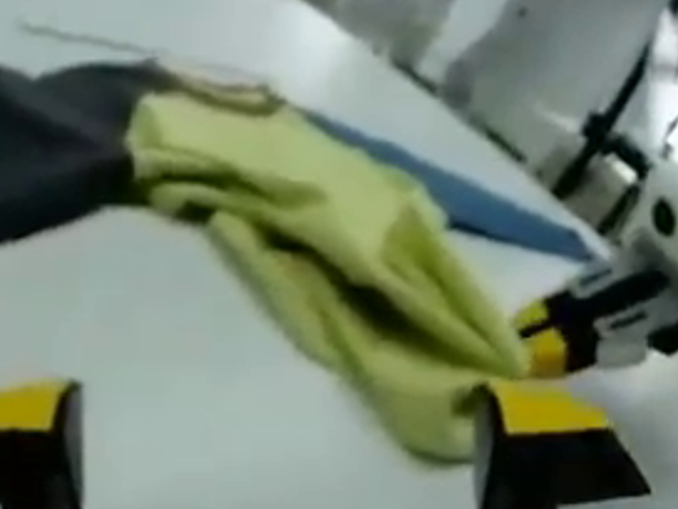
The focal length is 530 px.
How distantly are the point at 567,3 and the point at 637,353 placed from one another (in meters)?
4.82

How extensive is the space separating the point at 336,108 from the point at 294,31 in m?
0.34

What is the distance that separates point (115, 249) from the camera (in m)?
0.23

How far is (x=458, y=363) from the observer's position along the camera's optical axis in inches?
10.21

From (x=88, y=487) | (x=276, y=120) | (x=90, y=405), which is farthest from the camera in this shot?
(x=276, y=120)

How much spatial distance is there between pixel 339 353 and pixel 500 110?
4645 millimetres

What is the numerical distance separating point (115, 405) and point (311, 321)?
109mm

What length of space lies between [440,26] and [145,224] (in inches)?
161.14

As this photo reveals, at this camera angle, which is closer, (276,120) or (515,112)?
(276,120)

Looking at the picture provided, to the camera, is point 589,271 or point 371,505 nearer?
point 371,505

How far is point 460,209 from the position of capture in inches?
19.74

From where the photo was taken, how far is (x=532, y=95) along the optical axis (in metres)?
4.35

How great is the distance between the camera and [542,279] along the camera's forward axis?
0.48 meters

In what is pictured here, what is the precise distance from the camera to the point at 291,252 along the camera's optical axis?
0.28 m

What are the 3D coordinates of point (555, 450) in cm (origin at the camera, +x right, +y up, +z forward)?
(4.0, -3.7, 8.7)

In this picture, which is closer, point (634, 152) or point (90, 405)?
point (90, 405)

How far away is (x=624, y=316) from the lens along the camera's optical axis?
28.4cm

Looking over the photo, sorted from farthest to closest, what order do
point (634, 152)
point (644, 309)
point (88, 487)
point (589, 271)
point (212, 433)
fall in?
point (634, 152) → point (589, 271) → point (644, 309) → point (212, 433) → point (88, 487)

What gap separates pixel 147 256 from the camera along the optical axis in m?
0.24

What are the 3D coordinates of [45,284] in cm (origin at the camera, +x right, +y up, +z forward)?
(-11.8, -1.6, 19.3)

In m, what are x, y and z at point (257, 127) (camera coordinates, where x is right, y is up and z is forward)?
(-0.065, 0.100, 0.407)

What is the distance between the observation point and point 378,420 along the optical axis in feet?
0.77

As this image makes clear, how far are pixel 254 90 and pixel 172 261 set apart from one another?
277 mm
